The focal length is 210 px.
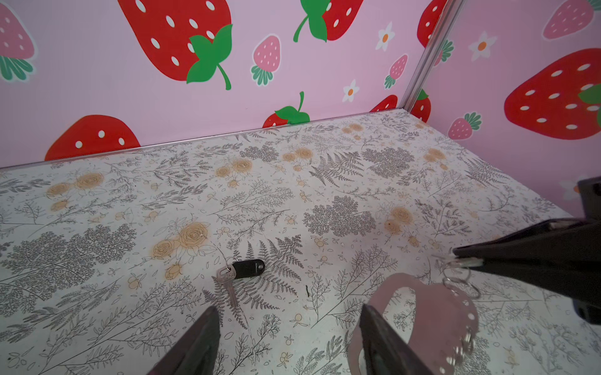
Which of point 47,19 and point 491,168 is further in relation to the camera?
point 491,168

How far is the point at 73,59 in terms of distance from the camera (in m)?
0.340

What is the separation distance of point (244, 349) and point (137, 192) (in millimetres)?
299

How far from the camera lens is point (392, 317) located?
27.6 cm

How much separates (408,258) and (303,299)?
187 mm

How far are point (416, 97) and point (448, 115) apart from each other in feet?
0.411

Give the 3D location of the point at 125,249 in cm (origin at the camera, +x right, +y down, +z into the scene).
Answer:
(-23.1, 6.9, 29.4)

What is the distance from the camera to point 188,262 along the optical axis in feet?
0.956

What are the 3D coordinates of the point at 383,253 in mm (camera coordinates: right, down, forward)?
(148, 85, 338)

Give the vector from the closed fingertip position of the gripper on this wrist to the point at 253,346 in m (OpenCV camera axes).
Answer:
(-0.042, 0.107, 0.143)

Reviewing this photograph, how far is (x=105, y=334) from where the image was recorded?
228mm

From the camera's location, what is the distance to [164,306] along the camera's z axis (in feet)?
0.830

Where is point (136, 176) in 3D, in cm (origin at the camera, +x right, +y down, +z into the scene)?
(-28.4, -3.6, 38.5)

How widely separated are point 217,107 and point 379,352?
1.724ft

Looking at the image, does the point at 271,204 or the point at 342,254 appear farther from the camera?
the point at 271,204

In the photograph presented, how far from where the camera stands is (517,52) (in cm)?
51.5

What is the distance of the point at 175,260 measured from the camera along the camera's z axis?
291mm

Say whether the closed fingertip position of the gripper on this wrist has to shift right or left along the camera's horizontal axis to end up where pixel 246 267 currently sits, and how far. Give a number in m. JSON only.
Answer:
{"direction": "left", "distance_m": 0.062}

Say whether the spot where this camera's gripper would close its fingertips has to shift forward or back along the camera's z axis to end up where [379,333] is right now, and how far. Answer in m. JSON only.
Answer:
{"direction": "back", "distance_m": 0.020}

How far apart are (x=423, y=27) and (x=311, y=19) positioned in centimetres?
38.3

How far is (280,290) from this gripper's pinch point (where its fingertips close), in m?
0.199

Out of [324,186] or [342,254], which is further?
[324,186]

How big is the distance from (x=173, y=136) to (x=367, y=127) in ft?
1.694

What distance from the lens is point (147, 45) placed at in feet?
1.215

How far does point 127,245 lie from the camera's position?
29.7 centimetres

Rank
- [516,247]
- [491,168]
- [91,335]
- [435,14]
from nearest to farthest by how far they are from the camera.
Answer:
[516,247], [91,335], [491,168], [435,14]

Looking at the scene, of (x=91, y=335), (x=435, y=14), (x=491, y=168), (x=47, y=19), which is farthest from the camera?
(x=435, y=14)
